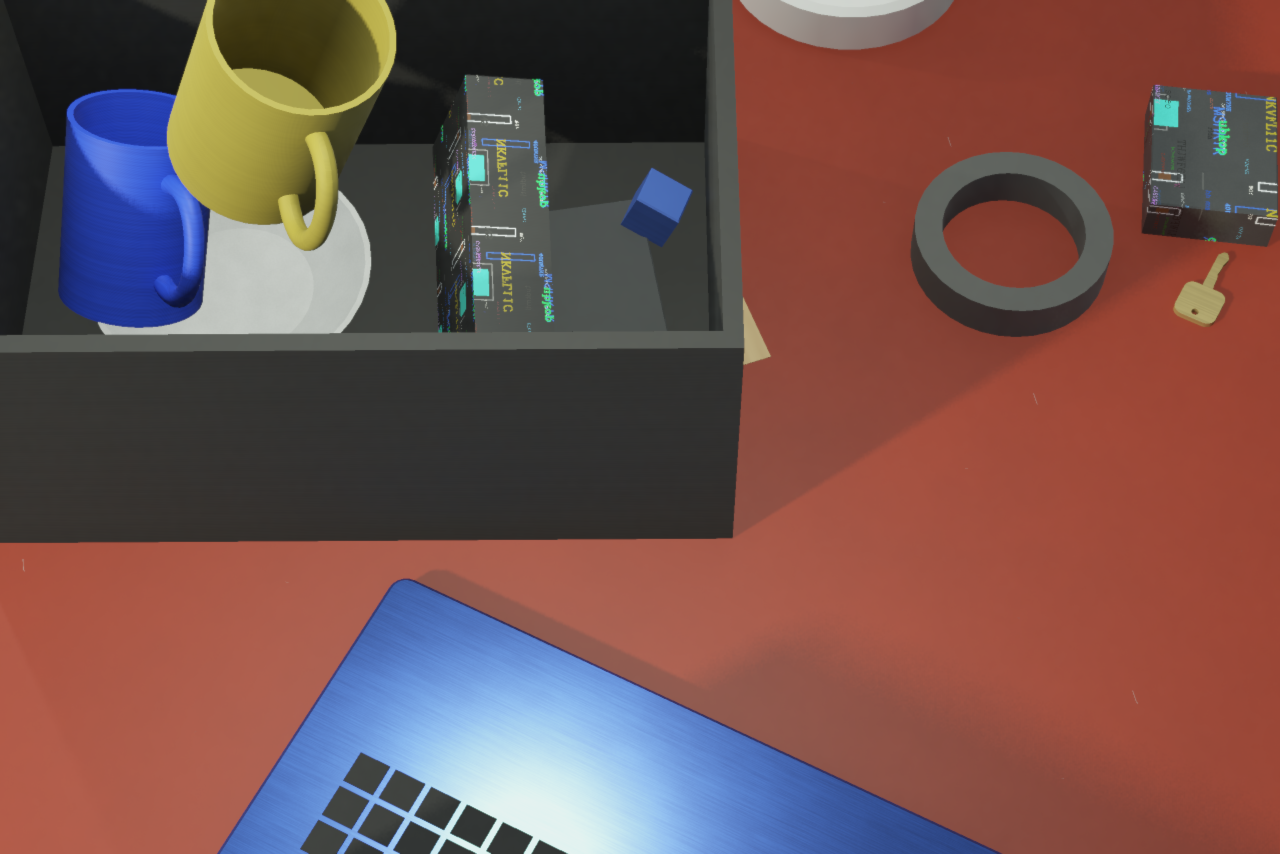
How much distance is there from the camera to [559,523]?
1163mm

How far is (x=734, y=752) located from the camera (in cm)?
110.2

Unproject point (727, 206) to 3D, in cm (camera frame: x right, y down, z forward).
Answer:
(4.0, -10.1, 107.4)

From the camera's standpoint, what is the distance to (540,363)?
41.04 inches

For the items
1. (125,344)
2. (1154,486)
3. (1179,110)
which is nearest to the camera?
(125,344)

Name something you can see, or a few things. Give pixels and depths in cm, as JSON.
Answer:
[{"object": "box", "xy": [1210, 166], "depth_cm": 126.6}]

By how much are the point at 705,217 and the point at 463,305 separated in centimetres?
18.8

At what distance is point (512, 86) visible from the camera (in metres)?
1.16

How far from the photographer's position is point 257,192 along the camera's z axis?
1.11 meters

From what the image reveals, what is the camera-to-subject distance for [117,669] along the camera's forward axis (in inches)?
44.84

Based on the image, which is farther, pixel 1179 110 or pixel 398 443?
pixel 1179 110

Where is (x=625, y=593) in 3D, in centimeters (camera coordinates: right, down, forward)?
(-0.7, 8.2, 116.0)

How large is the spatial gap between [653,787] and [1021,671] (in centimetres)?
19.0

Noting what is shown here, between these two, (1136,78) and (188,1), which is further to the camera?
(1136,78)

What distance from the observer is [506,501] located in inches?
45.05

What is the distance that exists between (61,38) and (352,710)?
39.5 centimetres

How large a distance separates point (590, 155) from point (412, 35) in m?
0.13

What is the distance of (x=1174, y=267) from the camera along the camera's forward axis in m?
1.26
